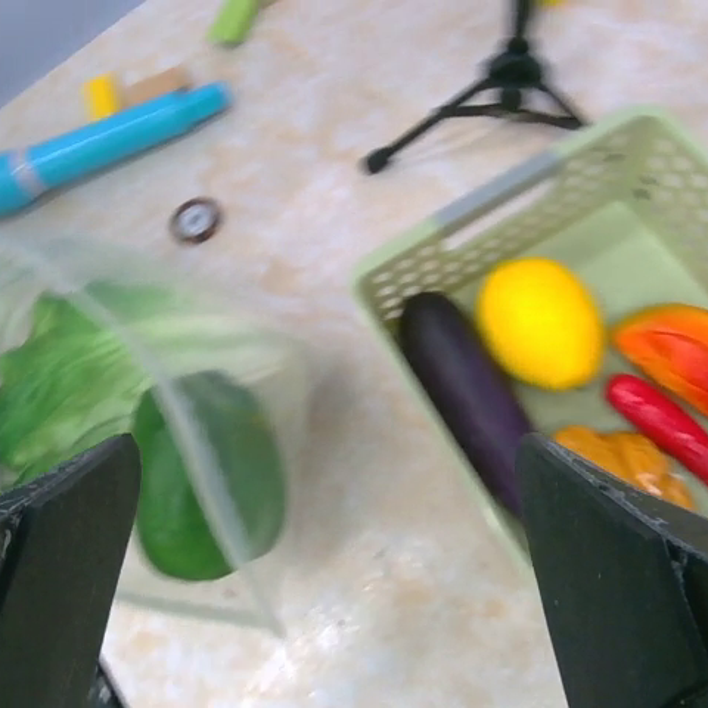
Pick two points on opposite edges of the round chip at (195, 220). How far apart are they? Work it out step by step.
Actual size ≈ 4.0 cm
Endpoints: (171, 220), (220, 220)
Apparent size = 220 − 171 = 49 px
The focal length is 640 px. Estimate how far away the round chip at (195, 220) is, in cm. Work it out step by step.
Depth = focal length × actual size / apparent size = 640 × 4.0 / 49 = 52.2 cm
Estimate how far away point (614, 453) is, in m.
0.359
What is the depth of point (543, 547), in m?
0.129
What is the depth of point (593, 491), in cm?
10.5
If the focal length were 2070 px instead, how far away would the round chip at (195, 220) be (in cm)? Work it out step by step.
Depth = focal length × actual size / apparent size = 2070 × 4.0 / 49 = 169.0 cm
